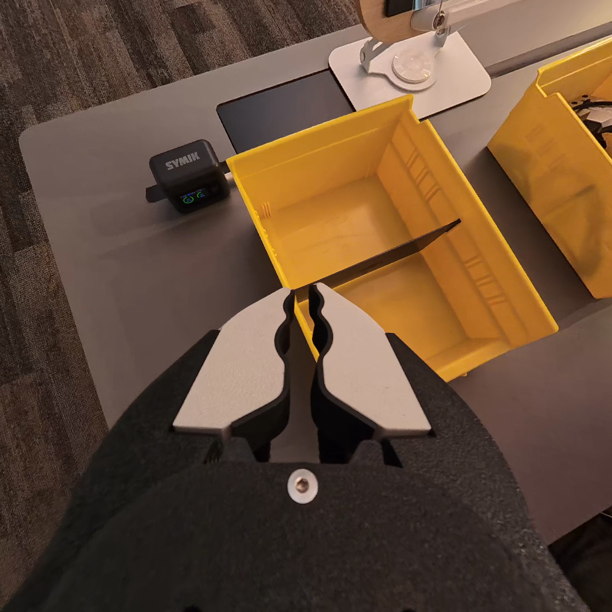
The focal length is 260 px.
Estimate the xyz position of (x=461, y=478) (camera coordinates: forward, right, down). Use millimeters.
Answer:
(55, 33, 37)

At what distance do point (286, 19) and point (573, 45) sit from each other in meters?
1.504

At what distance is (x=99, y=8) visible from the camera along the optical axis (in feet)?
4.339

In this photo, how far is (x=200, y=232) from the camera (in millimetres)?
344

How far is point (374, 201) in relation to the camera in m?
0.360

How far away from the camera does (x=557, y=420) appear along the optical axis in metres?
0.315

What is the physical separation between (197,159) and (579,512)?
0.601 metres

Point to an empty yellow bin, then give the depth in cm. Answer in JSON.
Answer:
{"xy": [317, 131], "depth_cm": 26.2}

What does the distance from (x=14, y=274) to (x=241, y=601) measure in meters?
1.577

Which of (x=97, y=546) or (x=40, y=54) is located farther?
(x=40, y=54)

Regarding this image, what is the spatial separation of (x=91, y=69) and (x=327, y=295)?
1.929 m

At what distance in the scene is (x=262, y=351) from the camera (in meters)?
0.086

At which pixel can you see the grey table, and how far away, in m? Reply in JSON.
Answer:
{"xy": [165, 298], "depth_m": 0.326}

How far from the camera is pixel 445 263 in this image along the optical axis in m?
0.315

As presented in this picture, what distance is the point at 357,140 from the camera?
0.296m

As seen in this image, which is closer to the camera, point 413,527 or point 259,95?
point 413,527

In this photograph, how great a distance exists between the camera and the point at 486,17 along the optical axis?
43.7cm

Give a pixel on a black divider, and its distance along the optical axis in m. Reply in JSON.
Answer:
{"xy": [397, 248], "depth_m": 0.280}

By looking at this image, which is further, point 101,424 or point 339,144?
point 101,424

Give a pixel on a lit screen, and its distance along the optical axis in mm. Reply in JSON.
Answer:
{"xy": [194, 196], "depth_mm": 322}

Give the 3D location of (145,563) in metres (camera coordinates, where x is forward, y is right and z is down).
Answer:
(0.040, -0.025, 0.040)
